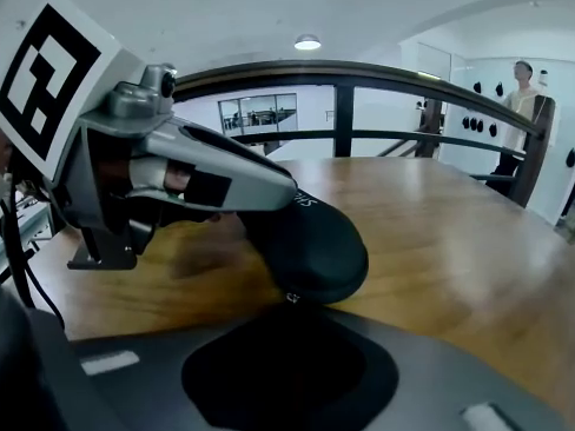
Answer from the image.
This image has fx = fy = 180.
### Grasp planning: width of the rounded case seen at (309, 245) in centimeters? Answer in JSON.
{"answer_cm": 6.5}

